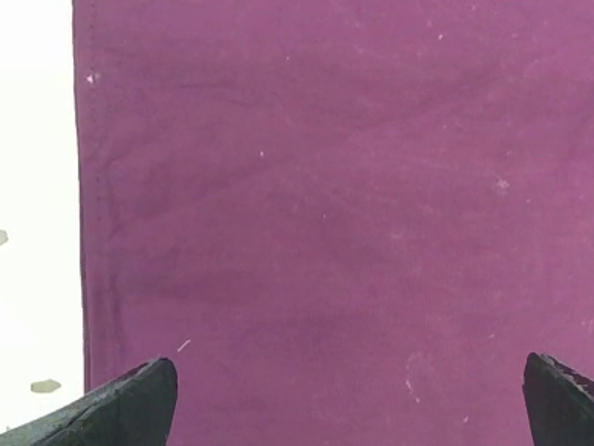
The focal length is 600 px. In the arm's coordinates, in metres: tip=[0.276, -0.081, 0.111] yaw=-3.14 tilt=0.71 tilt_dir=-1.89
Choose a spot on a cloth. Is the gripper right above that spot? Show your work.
Cloth: pixel (412, 140)
Spot straight below the gripper: (295, 283)
Offset right in the picture: about 0.048 m
Offset up in the picture: about 0.057 m
Picture right, in the arm's axes = (cos(yaw), sin(yaw)) = (cos(-3.14), sin(-3.14)) = (-1.000, -0.002)
Picture up, in the arm's axes = (-sin(yaw), cos(yaw)) = (0.002, -1.000)
Move = offset right * picture right + offset up * picture up = 0.048 * (-1.000, -0.002) + 0.057 * (0.002, -1.000) = (-0.048, -0.057) m
Goal = tip + move = (0.276, -0.081) + (-0.048, -0.057) = (0.228, -0.138) m
Length of the move = sqrt((-0.048)^2 + (-0.057)^2) = 0.075 m
Lined up (within 0.02 m)? 0.075 >= 0.02, so no
